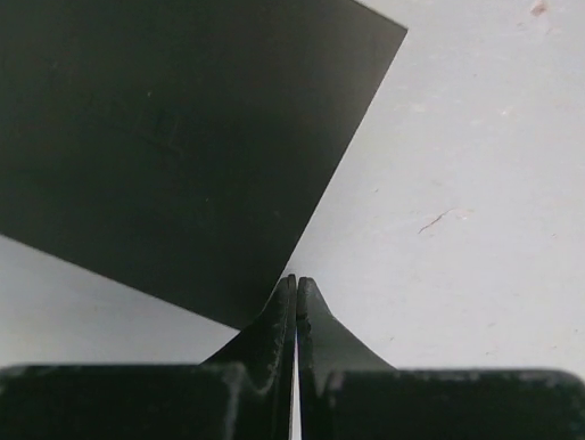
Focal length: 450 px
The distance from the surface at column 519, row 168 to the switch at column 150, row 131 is twelve centimetres.
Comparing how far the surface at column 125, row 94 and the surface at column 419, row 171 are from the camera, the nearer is the surface at column 125, row 94.
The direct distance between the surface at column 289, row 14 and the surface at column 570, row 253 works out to thirteen centimetres.
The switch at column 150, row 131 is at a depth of twelve centimetres.
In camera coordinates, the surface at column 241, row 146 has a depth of twelve centimetres.
